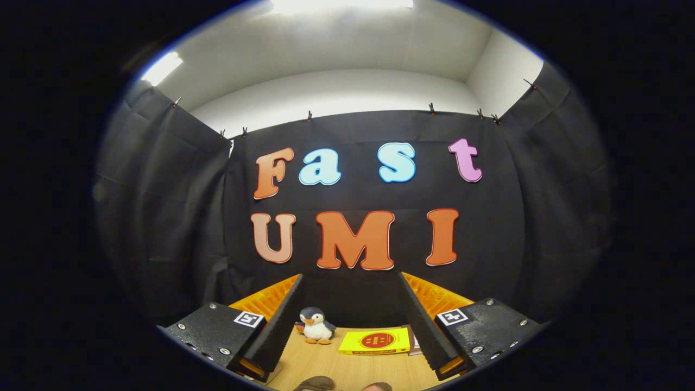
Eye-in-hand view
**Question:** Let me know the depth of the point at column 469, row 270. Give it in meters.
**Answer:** roughly 0.698 meters

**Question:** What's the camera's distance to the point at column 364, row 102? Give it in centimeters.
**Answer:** roughly 144.3 centimeters

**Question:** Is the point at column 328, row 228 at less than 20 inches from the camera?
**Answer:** no

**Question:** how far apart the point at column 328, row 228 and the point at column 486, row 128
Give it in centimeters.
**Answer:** roughly 117.3 centimeters

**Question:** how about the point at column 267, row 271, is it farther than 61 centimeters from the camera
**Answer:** yes

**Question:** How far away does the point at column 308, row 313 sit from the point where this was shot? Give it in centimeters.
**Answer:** roughly 55.5 centimeters

